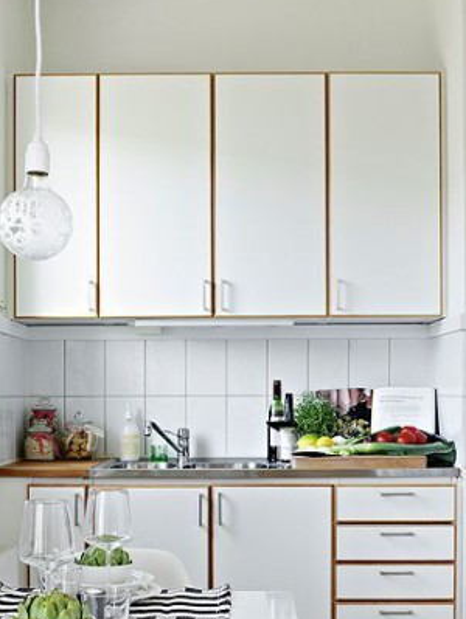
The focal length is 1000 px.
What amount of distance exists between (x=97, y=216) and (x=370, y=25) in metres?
1.40

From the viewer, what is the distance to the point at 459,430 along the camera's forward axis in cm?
359

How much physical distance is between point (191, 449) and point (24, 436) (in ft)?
2.27

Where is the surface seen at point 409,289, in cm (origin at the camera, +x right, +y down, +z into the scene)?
(67, -8, 381)

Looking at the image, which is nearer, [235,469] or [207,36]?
[235,469]

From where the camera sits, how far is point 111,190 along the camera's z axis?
12.7 ft

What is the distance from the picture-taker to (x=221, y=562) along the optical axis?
3543 millimetres

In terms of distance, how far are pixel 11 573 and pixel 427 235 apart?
1.97 m

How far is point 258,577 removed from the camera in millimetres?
3526

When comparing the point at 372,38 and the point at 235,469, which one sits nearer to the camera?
the point at 235,469

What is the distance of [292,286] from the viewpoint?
383 cm

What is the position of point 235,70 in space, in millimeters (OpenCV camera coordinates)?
(11, -979, 4241)

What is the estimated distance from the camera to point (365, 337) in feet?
13.6

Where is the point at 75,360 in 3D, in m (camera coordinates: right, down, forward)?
(-0.66, 0.22, 4.19)

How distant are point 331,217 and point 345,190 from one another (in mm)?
118

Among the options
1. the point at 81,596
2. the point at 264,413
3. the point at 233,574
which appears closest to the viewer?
the point at 81,596

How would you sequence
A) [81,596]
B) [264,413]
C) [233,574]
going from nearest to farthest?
[81,596] < [233,574] < [264,413]

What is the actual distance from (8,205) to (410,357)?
91.0 inches

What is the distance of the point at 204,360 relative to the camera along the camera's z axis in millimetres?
4190

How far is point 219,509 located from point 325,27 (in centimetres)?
205

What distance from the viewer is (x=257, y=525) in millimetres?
3549

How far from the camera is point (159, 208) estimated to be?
3.87 m
